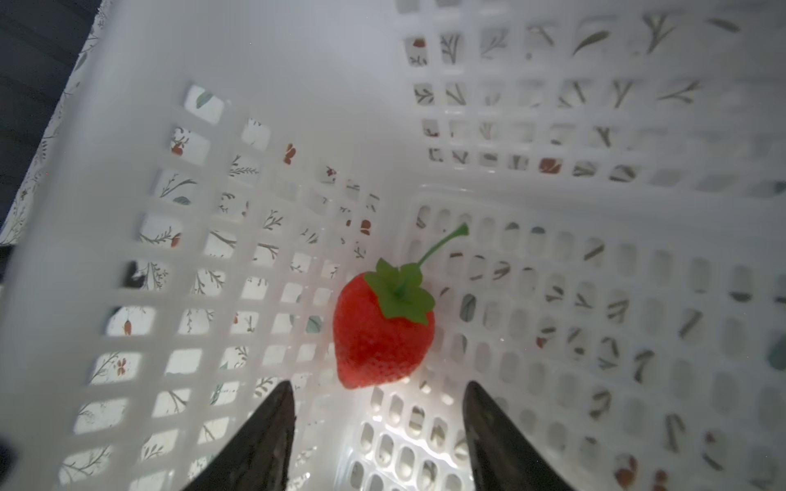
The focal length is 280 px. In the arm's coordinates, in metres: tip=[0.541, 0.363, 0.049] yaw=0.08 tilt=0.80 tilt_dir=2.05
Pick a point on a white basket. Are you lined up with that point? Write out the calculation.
White basket: pixel (389, 108)
Spot straight below the gripper: (405, 382)
Error right in the picture ≈ 0.009 m (as if seen from straight overhead; perspective puts the point's pixel left of the landing spot)
Error up in the picture ≈ 0.096 m
Picture right, in the arm's axes = (cos(yaw), sin(yaw)) = (cos(0.08), sin(0.08)) = (0.997, 0.080)
Picture up, in the arm's axes = (-sin(yaw), cos(yaw)) = (-0.080, 0.997)
Move = error right × picture right + error up × picture up = 0.009 × (0.997, 0.080) + 0.096 × (-0.080, 0.997) = (0.001, 0.096) m
New position = tip + move = (0.541, 0.363) + (0.001, 0.096) = (0.542, 0.459) m
Distance to move = √(0.001² + 0.096²) = 0.096 m
Lined up (within 0.02 m)? 0.096 ≥ 0.02, so no
